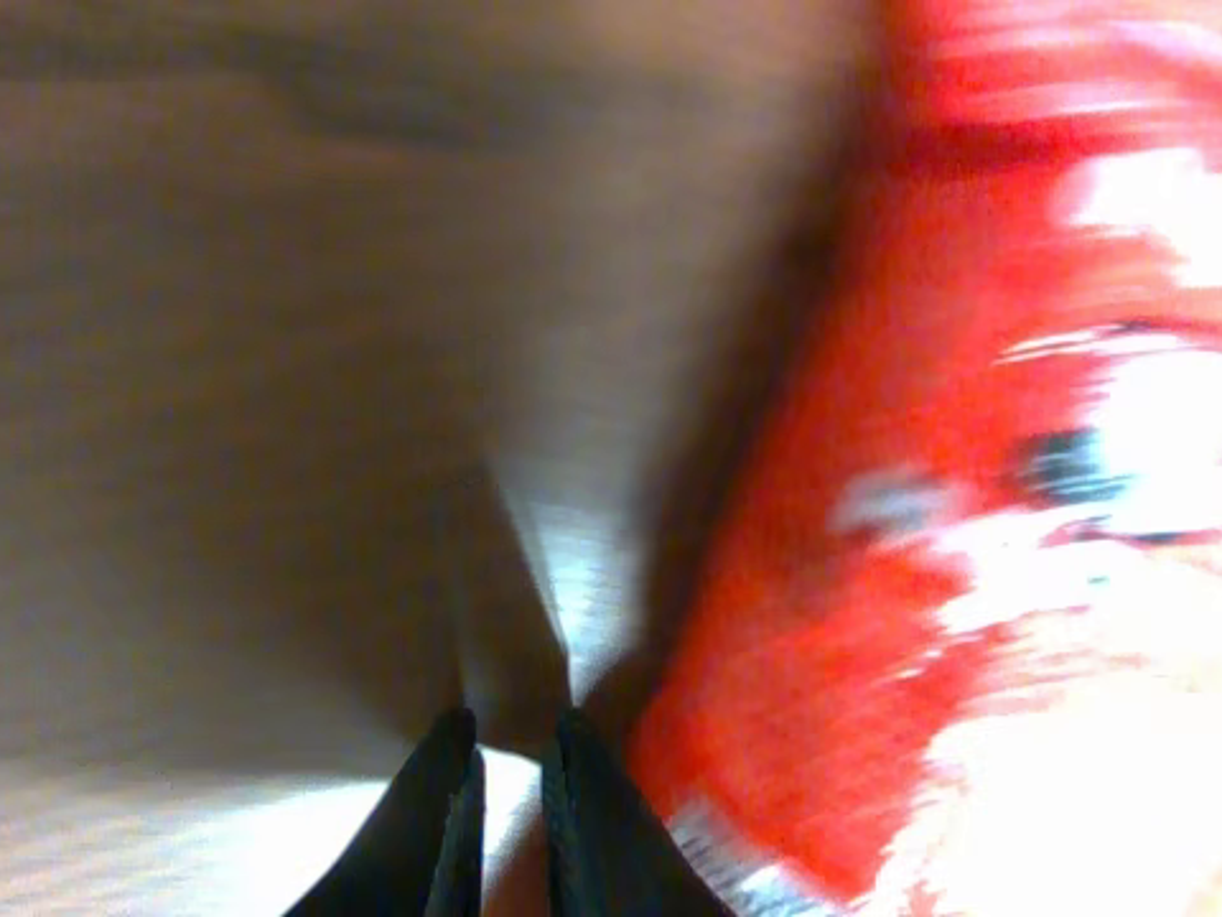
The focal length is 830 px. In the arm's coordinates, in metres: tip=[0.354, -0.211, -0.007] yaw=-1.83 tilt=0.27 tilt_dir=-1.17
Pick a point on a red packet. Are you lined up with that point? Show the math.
Red packet: pixel (976, 724)
Going straight down, the gripper lands at: (496, 752)
Gap right in the image ≈ 0.048 m
Gap up in the image ≈ 0.009 m
Image right, in the arm's axes = (cos(yaw), sin(yaw)) = (cos(-1.83), sin(-1.83)) = (-0.256, -0.967)
Image up, in the arm's axes = (-sin(yaw), cos(yaw)) = (0.967, -0.256)
Move = gap right × image right + gap up × image up = 0.048 × (-0.256, -0.967) + 0.009 × (0.967, -0.256) = (-0.004, -0.049) m
New position = tip + move = (0.354, -0.211) + (-0.004, -0.049) = (0.350, -0.260) m
Distance to move = √((-0.004)² + (-0.049)²) = 0.049 m
Lined up (within 0.02 m)? 0.049 ≥ 0.02, so no
